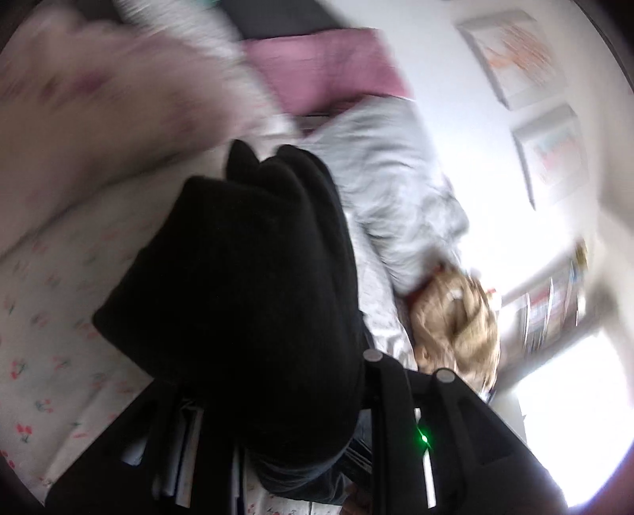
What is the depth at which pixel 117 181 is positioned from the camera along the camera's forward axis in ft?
0.61

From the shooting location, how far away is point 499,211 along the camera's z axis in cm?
112.8

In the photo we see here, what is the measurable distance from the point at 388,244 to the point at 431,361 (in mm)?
487

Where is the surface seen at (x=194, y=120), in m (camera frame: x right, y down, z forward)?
(-0.145, -0.166, 0.255)

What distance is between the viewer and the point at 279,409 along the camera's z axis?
0.06 metres

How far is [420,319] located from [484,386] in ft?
1.92

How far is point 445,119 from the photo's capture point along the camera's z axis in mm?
942

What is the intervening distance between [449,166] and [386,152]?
55.6cm

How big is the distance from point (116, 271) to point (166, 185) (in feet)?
0.39

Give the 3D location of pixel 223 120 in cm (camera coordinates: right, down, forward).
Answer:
(-12.6, -19.4, 31.0)

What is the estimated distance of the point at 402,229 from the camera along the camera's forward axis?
2.785 feet

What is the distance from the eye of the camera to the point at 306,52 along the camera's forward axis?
0.69 m

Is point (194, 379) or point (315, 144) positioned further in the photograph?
point (315, 144)

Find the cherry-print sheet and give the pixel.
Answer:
(47,317)

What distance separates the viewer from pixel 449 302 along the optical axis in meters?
0.93

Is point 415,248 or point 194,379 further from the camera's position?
point 415,248

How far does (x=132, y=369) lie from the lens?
14.4 cm

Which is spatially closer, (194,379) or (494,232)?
(194,379)
